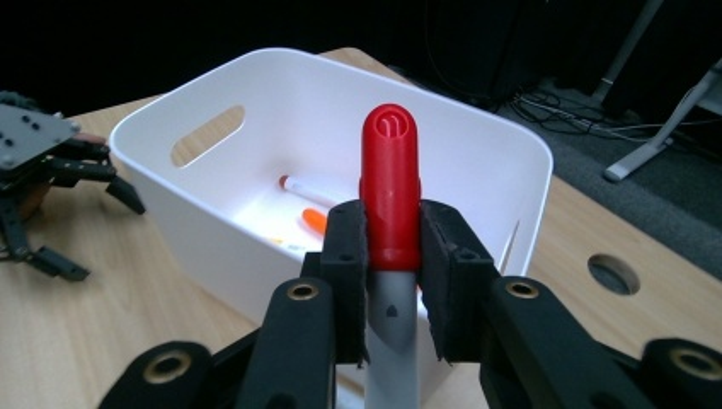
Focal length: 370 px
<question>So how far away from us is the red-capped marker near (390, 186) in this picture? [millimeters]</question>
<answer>108 millimetres</answer>
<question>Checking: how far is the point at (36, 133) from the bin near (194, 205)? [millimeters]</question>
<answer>179 millimetres</answer>
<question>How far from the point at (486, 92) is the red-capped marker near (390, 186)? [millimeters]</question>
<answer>1749 millimetres</answer>
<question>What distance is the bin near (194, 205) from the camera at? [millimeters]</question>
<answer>195 millimetres</answer>
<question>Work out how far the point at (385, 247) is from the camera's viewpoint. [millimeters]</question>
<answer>99 millimetres</answer>
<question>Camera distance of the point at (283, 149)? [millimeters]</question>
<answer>392 millimetres</answer>
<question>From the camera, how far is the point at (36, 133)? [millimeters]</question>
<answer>272 millimetres</answer>
